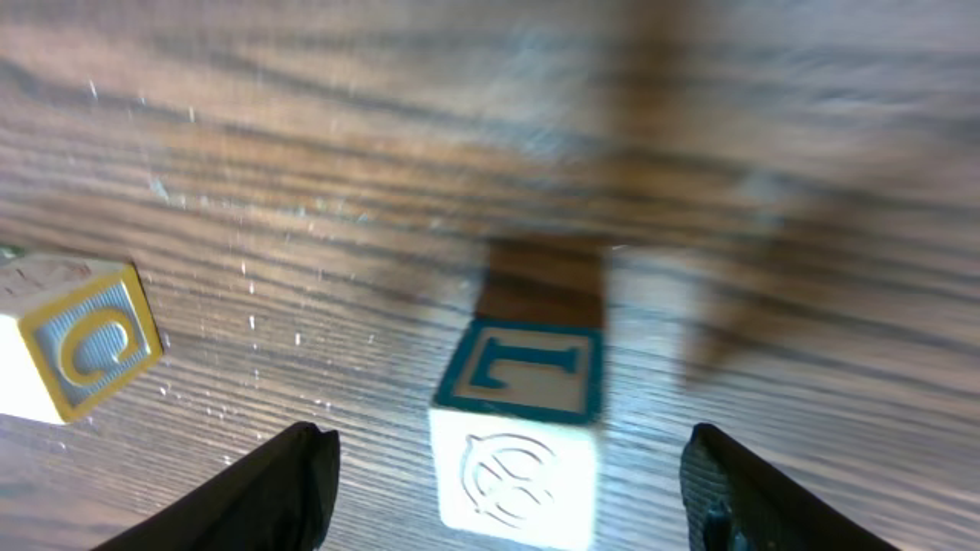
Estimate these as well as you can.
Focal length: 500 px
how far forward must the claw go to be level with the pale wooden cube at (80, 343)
2.5 centimetres
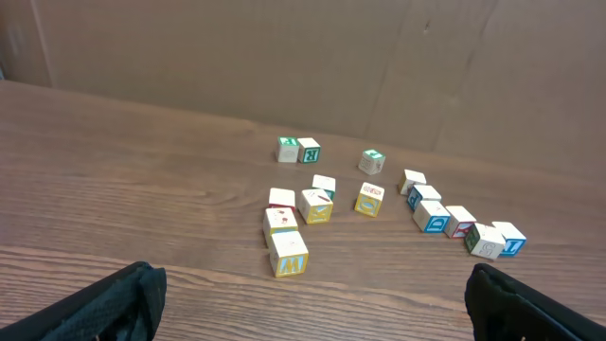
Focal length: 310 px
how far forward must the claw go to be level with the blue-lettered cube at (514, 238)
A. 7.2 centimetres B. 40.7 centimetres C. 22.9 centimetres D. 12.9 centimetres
C.
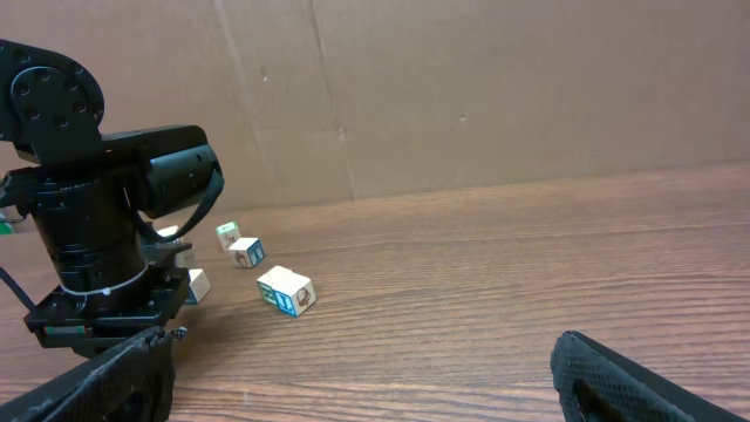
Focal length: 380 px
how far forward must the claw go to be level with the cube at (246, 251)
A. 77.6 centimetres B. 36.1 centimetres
B.
